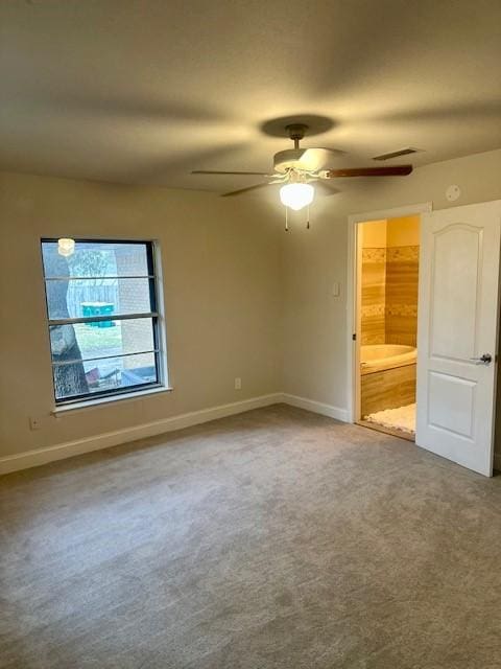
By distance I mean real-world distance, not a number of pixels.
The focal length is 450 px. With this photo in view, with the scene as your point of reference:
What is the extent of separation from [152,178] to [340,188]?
1776 millimetres

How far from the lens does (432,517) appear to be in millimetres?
2834

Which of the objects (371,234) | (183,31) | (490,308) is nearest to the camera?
(183,31)

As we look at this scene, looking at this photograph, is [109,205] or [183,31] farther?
[109,205]

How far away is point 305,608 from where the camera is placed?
2.10m

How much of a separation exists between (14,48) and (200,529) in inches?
101

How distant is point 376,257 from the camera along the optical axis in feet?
20.1

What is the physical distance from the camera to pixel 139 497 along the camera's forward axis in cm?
321

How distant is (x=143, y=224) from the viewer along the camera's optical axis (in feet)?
13.8

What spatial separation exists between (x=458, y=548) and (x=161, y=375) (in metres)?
3.03

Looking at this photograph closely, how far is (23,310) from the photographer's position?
3650 mm

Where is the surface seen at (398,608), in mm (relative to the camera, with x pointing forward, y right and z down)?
(2090, 687, 1274)

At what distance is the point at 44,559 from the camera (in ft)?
8.26

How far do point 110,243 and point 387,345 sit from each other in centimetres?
383

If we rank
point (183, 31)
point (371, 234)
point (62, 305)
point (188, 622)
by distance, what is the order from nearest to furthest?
point (183, 31) → point (188, 622) → point (62, 305) → point (371, 234)

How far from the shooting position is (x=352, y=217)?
4355 mm

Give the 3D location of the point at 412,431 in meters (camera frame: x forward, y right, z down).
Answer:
(4.35, 1.57, 0.93)

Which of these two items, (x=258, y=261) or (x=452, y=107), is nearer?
(x=452, y=107)

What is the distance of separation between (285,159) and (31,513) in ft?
9.14

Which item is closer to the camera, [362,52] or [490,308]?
[362,52]

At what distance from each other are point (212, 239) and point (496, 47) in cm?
328

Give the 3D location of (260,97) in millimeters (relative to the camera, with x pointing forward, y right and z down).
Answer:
(2117, 47, -1114)

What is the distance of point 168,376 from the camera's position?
4.52 meters
